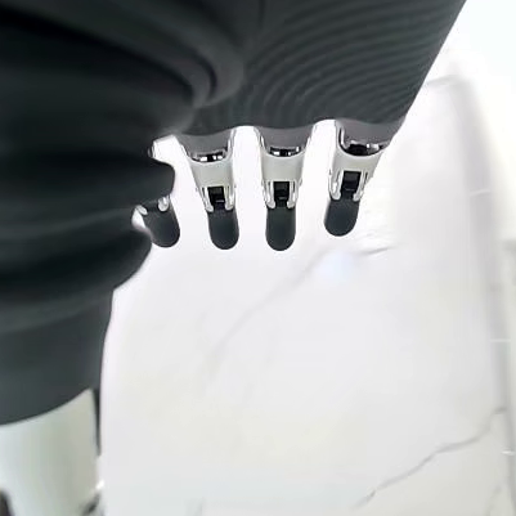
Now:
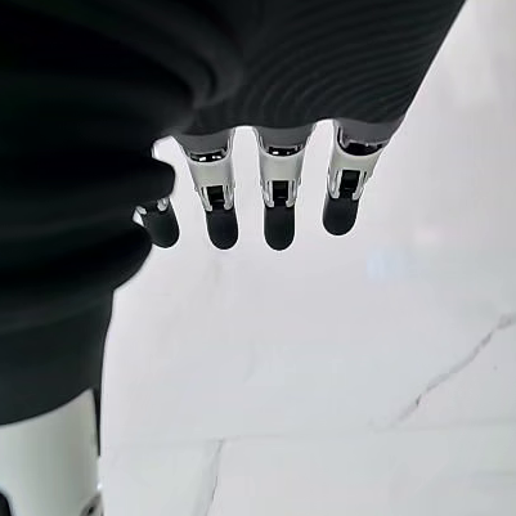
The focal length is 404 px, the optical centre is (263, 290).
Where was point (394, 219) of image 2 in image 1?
[366, 355]
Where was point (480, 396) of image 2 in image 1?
[419, 501]
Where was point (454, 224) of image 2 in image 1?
[412, 369]
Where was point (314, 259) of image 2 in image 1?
[300, 374]
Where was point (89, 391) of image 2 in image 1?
on the gripper
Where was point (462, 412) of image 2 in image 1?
[404, 511]
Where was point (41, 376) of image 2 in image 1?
on the gripper
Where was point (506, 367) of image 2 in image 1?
[440, 481]
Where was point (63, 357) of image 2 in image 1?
on the gripper
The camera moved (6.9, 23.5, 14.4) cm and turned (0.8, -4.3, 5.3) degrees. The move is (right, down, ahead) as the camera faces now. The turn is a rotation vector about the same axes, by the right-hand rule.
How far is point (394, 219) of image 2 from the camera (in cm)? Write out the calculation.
In image 1: (366, 355)
Lens distortion: small
Without the rotation = (366, 355) rotated by (-0.8, 4.3, -5.3) degrees = (405, 351)
Parallax in y = 351 − 219 = 132 px
Pixels from centre = 351 − 290 = 61 px
Depth = (focal length × move down − pixels from centre × move ahead) / parallax = (404 × 23.5 − 61 × 14.4) / 132 = (9494 − 878.4) / 132 = 8615.6 / 132 = 65.3 cm
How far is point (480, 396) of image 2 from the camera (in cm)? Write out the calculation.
In image 1: (419, 501)
Lens distortion: small
Without the rotation = (419, 501) rotated by (-0.8, 4.3, -5.3) degrees = (476, 498)
Parallax in y = 498 − 396 = 102 px
Pixels from centre = 498 − 290 = 208 px
Depth = (focal length × move down − pixels from centre × move ahead) / parallax = (404 × 23.5 − 208 × 14.4) / 102 = (9494 − 2995.2) / 102 = 6498.8 / 102 = 63.7 cm
